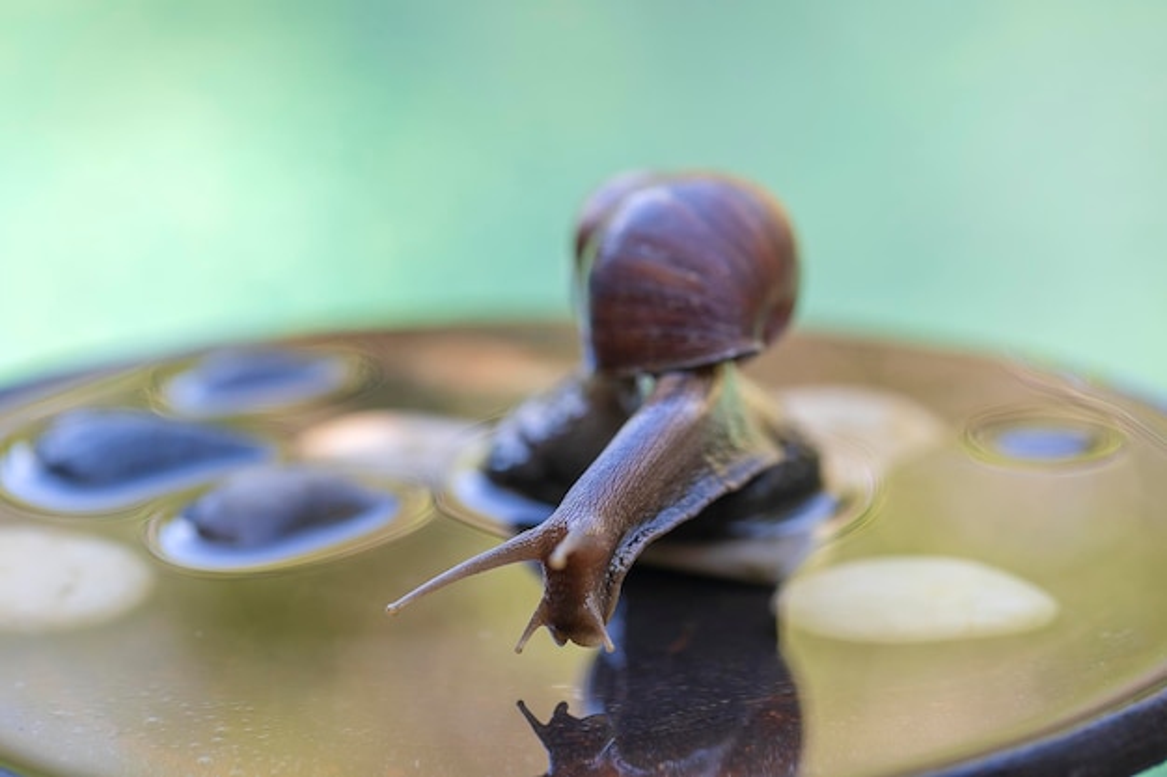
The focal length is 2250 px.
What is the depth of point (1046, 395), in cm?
43.3
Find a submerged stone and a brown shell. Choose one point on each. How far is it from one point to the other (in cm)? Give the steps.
Submerged stone: at (133, 448), depth ≈ 39.6 cm
Brown shell: at (683, 272), depth ≈ 35.5 cm
Difference in the image plane ≈ 9.9 cm
Depth difference = 39.6 − 35.5 = 4.1 cm
Distance = √(difference in the image plane² + depth difference²) = √(9.9² + 4.1²) = 10.7 cm
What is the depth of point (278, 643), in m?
0.33
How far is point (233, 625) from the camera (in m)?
0.34
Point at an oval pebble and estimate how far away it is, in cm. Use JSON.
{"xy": [914, 600], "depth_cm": 34.3}
